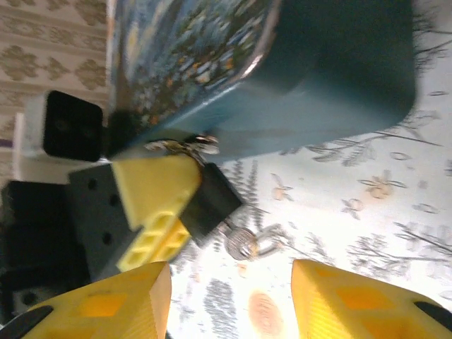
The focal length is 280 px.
(1) in gripper-cam coordinates, is the blue starry box seen at <247, 70> an up move or a down move?
Solution: Up.
(2) Q: how far are the fingertips from the tiny black padlock seen at <210, 198>?
Solution: Something like 1.7 in.
